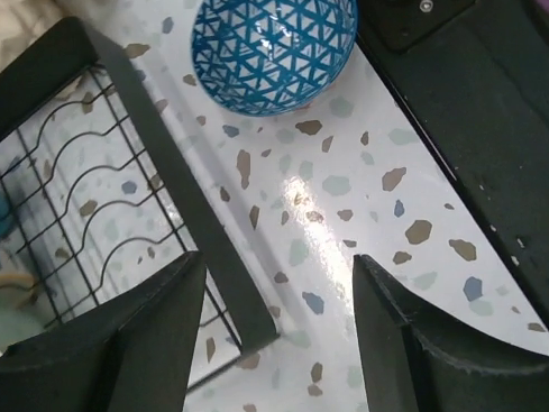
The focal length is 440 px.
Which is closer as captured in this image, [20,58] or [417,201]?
[417,201]

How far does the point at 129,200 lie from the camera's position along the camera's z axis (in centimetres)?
37.9

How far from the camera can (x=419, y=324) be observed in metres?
0.087

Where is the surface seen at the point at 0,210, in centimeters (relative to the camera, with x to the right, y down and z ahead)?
(-23.1, 0.3, 38.2)

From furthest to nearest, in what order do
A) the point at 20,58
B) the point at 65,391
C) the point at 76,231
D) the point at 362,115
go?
the point at 76,231, the point at 20,58, the point at 362,115, the point at 65,391

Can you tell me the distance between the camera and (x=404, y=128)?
302mm

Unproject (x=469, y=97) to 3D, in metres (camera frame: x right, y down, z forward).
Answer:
(0.132, -0.073, 0.284)

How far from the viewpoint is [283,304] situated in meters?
0.320

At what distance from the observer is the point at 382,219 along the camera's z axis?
11.85 inches

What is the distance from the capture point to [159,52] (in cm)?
38.6

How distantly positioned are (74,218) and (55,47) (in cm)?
14.4

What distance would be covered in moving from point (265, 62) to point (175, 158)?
10.0cm

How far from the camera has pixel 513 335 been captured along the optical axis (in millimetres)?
264

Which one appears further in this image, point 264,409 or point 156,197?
point 156,197

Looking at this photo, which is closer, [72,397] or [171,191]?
[72,397]

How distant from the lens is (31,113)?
40.0 cm

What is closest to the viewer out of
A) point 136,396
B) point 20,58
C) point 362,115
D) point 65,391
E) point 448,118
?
point 65,391

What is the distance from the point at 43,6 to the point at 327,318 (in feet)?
1.116

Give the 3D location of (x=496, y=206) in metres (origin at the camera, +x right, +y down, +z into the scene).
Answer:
(0.143, 0.000, 0.272)

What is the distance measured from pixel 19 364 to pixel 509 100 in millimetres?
297

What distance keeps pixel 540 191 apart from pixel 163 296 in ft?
0.820

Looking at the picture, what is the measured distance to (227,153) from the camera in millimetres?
351

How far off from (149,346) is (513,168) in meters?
0.256
